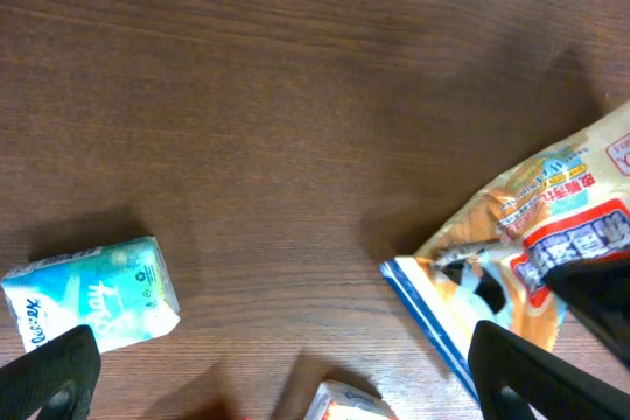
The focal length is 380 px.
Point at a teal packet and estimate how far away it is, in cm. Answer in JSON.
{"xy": [100, 287], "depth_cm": 19.0}
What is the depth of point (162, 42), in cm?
20.9
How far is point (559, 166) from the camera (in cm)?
22.2
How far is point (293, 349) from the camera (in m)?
0.245
